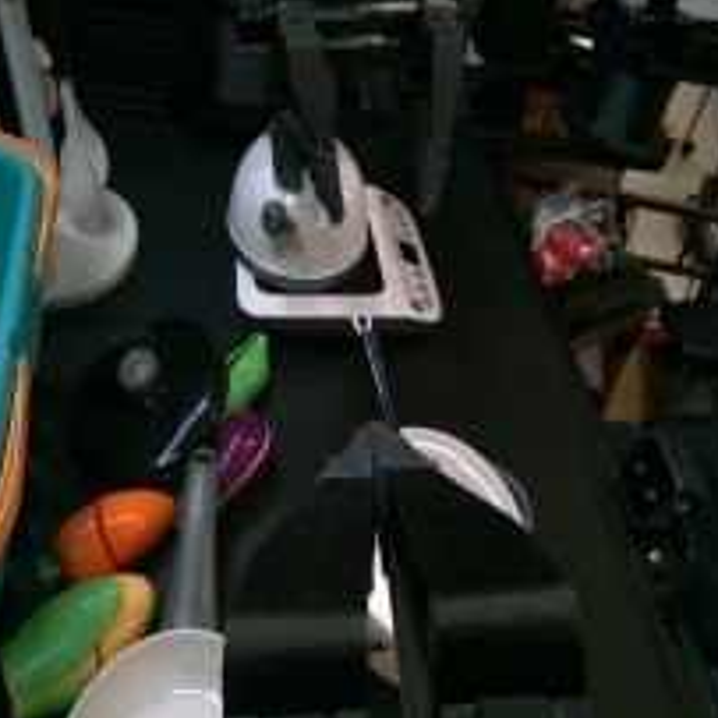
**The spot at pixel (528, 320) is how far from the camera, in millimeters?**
approximately 514mm

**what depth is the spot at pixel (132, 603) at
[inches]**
approximately 11.0in

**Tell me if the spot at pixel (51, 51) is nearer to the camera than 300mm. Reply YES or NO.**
NO

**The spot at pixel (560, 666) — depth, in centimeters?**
approximately 7.2cm

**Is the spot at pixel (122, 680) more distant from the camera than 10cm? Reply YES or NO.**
YES

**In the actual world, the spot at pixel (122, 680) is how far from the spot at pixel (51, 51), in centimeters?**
approximately 33.3cm

